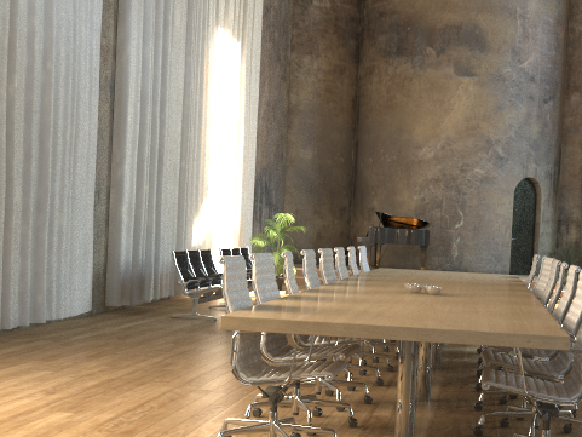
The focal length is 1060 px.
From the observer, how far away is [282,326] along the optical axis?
4.90 meters

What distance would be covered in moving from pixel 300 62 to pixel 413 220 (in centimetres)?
489

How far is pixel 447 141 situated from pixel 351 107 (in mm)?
3034

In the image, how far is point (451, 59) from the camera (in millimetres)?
24228

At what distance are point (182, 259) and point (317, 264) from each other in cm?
1211

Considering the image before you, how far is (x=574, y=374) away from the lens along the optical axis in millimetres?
5425

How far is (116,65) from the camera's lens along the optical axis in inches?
536

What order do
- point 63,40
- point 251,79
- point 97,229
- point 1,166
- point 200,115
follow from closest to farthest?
1. point 1,166
2. point 63,40
3. point 97,229
4. point 200,115
5. point 251,79

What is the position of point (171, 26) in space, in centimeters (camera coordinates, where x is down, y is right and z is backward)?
(-271, -168, -1534)

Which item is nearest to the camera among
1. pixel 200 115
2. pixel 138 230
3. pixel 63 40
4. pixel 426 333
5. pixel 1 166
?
pixel 426 333

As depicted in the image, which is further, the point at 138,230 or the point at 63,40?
the point at 138,230

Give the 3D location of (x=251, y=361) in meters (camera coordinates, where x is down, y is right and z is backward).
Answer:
(0.75, -0.21, -5.54)

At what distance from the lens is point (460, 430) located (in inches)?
251

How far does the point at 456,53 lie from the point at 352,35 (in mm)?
3056

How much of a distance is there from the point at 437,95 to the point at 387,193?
2.54m

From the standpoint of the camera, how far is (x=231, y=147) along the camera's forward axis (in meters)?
19.1

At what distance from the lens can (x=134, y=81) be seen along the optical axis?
545 inches

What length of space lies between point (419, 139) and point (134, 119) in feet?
38.4

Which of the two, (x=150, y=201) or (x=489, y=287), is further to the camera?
(x=150, y=201)

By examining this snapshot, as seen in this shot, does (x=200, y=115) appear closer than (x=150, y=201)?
No

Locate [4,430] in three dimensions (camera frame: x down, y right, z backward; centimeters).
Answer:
(116, -157, -588)

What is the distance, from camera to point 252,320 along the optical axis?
4.92 meters

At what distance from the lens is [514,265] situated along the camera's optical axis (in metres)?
24.6
